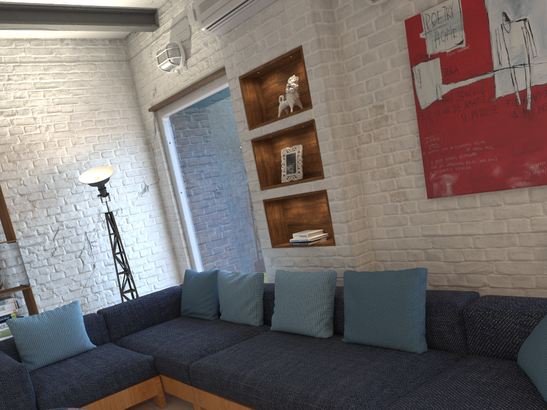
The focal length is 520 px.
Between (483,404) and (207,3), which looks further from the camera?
(207,3)

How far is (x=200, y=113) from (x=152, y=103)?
2.30ft

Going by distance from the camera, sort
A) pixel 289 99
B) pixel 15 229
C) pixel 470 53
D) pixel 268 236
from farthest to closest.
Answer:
pixel 15 229 → pixel 268 236 → pixel 289 99 → pixel 470 53

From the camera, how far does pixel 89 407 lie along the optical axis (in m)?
3.13

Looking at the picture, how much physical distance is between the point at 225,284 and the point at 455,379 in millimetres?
2096

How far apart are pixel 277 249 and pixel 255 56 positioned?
134cm

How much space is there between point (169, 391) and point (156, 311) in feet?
3.34

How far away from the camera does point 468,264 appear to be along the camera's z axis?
290 centimetres

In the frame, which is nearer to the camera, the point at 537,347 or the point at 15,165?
the point at 537,347

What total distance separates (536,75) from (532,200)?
0.57 metres

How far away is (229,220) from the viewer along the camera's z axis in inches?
191

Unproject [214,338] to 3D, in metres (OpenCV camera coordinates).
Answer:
(-0.40, 0.91, 3.43)

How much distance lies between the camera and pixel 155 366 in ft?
11.3

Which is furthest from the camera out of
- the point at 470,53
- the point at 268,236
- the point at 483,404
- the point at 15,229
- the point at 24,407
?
the point at 15,229

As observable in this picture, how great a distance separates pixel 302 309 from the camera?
3.09 meters

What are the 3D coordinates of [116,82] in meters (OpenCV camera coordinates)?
(-1.56, -1.19, 5.41)

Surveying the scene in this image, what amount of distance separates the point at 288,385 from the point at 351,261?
1143mm

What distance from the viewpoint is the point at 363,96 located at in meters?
3.30

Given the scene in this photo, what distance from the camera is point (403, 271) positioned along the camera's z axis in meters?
2.61

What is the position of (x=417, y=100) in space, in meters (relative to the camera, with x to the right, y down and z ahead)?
(0.78, -0.56, 2.98)

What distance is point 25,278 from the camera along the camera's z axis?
14.3 feet

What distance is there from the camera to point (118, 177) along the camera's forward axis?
209 inches

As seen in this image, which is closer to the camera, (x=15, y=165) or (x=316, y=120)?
(x=316, y=120)
